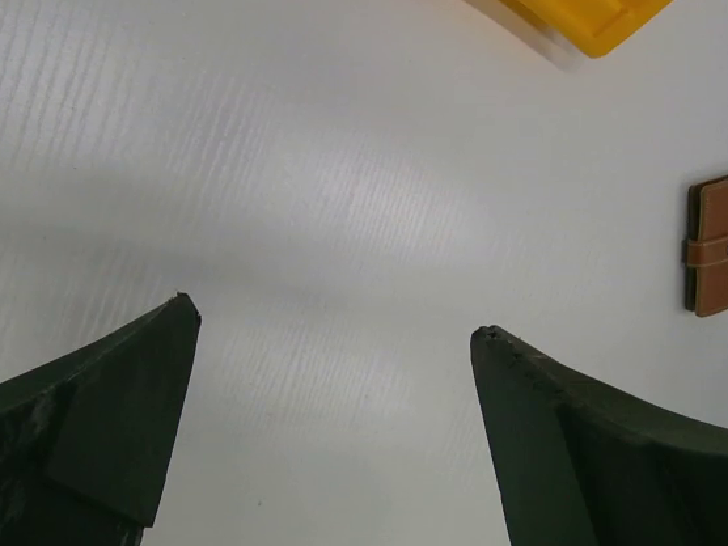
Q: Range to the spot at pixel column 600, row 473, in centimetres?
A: I'd say 7 centimetres.
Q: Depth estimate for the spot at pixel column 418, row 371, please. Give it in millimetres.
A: Estimated at 307 millimetres.
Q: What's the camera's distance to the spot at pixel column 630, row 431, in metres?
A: The camera is 0.07 metres from the spot at pixel column 630, row 431.
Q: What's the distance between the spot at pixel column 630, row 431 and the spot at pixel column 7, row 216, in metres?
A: My estimate is 0.22 metres.
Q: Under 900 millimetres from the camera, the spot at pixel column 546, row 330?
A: yes
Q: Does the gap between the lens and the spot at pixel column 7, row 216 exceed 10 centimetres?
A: yes
